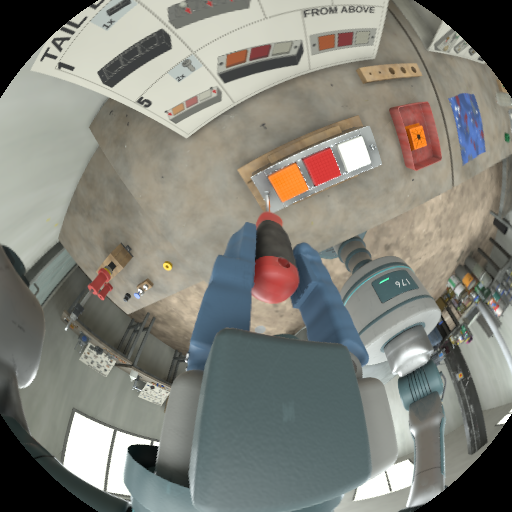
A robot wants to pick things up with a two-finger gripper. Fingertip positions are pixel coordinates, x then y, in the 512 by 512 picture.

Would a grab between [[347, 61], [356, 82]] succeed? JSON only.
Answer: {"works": false, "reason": "misses"}

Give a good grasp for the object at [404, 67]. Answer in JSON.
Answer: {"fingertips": [[385, 61], [396, 83]]}

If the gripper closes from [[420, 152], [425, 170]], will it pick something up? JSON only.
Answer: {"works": true}

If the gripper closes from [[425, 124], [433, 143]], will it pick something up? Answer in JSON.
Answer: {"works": false, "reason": "finger_hits_object"}

